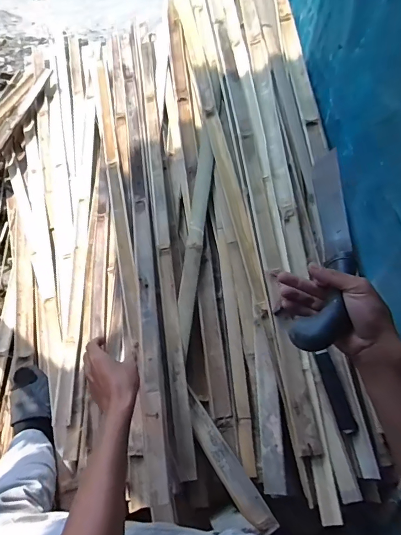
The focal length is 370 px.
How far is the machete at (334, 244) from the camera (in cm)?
52.6
